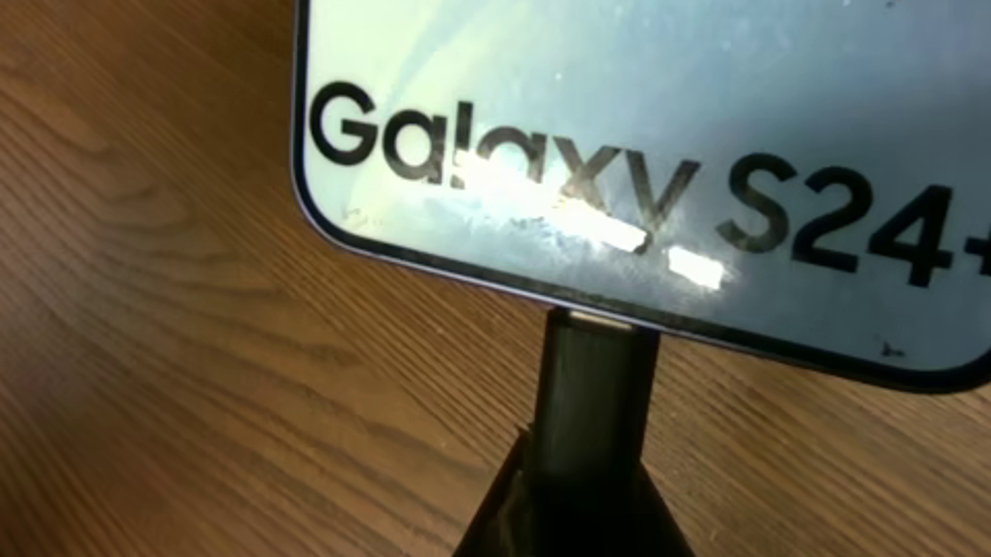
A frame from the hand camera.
fingertip line-up move for the phone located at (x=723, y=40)	1.2 centimetres right, 6.1 centimetres up.
horizontal and vertical TCP correction for the charger	0.1 centimetres right, 2.7 centimetres up.
the charger depth (from camera)	7.1 centimetres.
